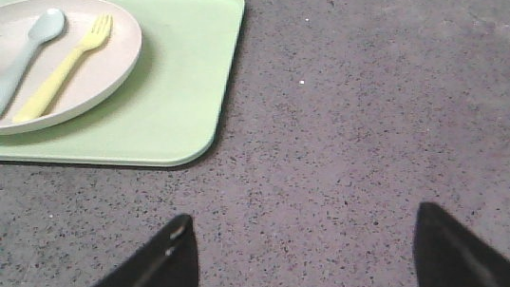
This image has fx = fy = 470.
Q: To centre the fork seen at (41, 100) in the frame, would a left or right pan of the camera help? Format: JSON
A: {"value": "left"}
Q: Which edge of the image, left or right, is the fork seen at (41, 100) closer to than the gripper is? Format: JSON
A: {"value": "left"}
